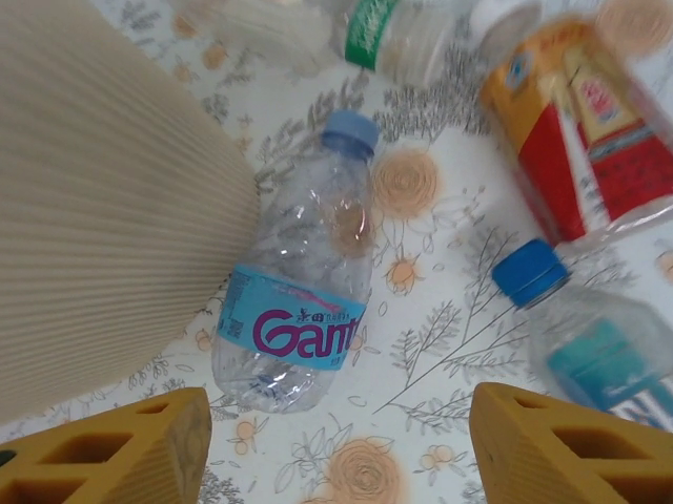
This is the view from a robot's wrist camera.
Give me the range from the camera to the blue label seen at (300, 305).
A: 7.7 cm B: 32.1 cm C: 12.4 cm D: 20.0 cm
D: 20.0 cm
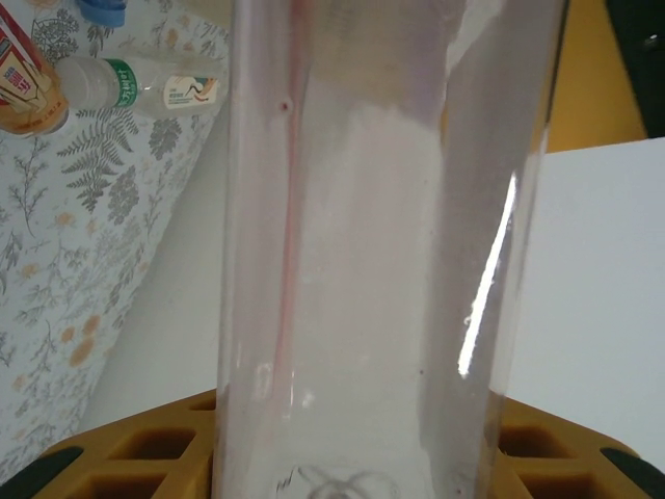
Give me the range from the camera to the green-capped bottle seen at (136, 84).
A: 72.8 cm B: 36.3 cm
B: 36.3 cm
